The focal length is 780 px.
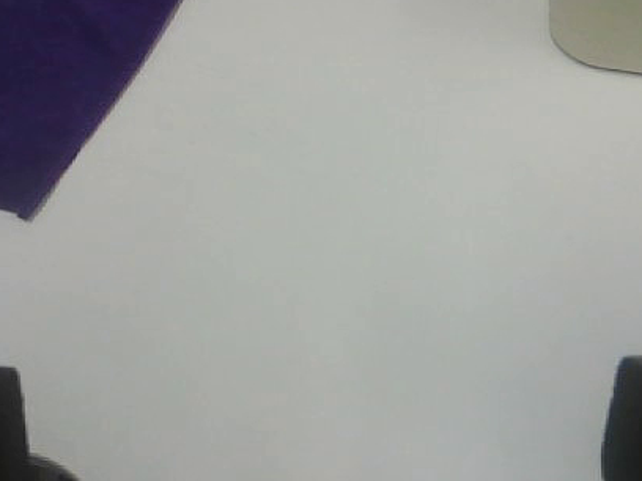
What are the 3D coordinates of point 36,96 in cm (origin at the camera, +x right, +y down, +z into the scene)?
(-15.2, -7.7, 41.9)

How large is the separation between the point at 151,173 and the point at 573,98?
0.763ft

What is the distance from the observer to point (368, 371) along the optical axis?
34.7cm

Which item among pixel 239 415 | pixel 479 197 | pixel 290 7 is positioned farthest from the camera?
pixel 290 7

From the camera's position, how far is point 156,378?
0.342m

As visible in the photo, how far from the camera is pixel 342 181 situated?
0.399 metres

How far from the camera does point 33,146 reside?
40.2cm

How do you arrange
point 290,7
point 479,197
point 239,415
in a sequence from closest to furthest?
1. point 239,415
2. point 479,197
3. point 290,7

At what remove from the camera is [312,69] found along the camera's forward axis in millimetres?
438

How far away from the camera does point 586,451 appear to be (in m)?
0.333

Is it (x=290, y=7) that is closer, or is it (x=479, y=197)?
(x=479, y=197)

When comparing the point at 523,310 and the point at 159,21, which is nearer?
the point at 523,310

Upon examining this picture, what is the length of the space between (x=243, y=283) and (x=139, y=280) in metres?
0.048

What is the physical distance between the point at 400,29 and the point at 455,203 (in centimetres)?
12.4

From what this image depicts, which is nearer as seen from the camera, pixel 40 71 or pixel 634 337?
pixel 634 337

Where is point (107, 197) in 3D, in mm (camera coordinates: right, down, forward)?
(-106, -21, 388)

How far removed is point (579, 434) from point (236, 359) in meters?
0.149

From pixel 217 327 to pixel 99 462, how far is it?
2.92 inches

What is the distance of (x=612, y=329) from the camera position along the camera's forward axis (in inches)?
14.27

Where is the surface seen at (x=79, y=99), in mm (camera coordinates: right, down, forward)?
(-129, -76, 419)

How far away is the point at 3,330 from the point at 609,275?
279 mm

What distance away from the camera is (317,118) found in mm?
420

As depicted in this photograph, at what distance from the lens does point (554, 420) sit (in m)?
0.339
